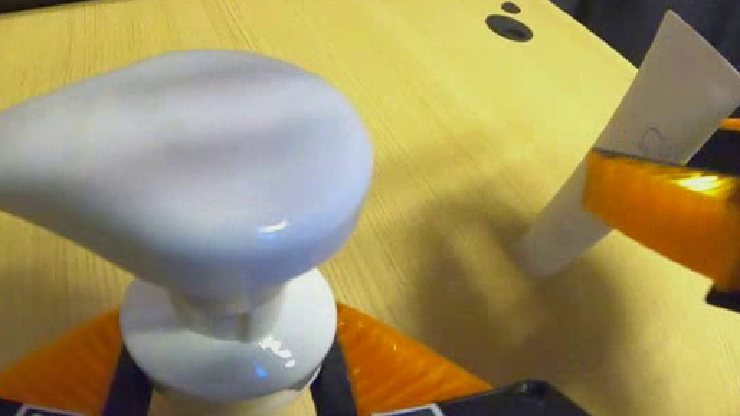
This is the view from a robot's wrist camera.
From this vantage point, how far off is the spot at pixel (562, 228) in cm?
23.8 cm
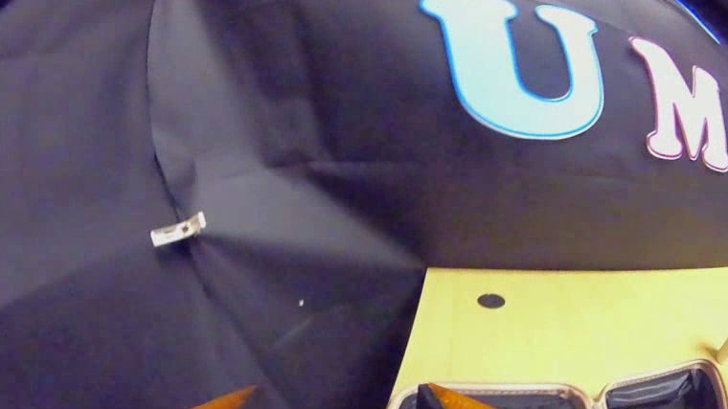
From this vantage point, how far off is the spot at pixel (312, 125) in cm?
53.8 cm
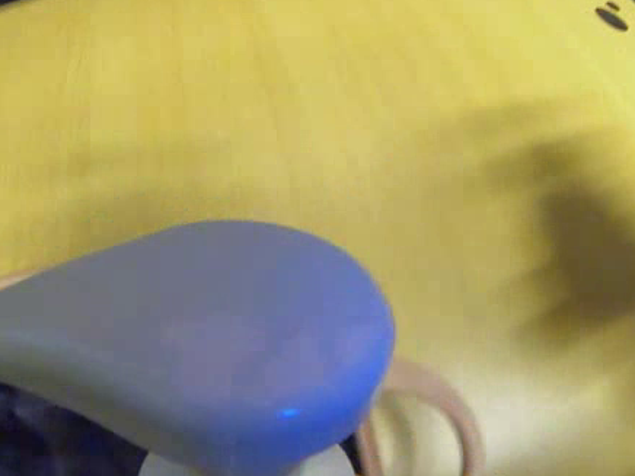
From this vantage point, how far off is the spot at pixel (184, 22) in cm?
39.9 cm
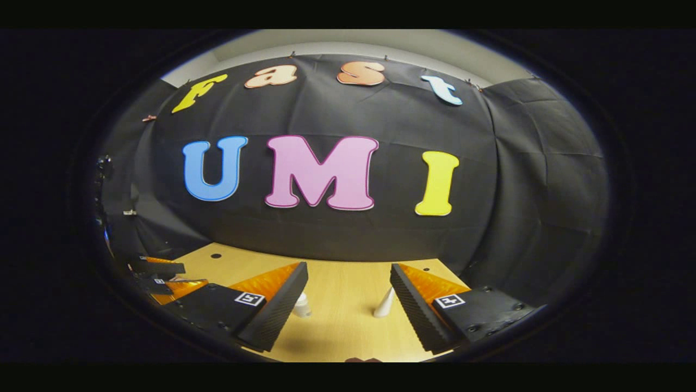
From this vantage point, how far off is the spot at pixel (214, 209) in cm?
53.4 cm
